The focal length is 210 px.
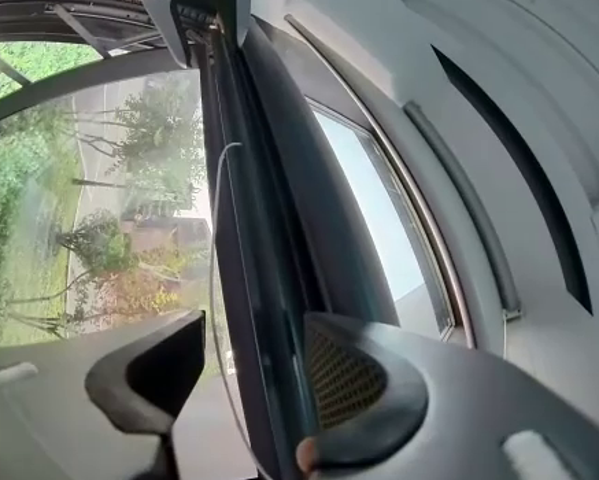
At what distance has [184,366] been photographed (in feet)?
0.240

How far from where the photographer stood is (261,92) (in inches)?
7.02

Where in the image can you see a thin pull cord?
[213, 313]

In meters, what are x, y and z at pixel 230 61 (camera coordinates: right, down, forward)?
(-0.075, -0.223, 0.194)

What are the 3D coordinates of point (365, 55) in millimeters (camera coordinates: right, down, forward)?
(204, -478, 440)

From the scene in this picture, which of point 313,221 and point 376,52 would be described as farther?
point 376,52

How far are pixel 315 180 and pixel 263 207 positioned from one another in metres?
0.043

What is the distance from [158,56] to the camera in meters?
0.249

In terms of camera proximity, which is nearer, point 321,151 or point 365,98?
point 321,151

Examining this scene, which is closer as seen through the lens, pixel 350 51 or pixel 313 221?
pixel 313 221

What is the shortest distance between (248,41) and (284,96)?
158 mm

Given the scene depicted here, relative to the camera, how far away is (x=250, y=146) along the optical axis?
0.488 ft

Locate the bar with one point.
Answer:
(261, 272)

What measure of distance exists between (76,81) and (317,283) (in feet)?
1.866

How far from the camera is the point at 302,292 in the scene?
0.413 feet

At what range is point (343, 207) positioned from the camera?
142mm

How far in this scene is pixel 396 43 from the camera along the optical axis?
1.361 ft

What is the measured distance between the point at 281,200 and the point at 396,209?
0.674 metres

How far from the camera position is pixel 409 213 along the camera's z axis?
0.691 m
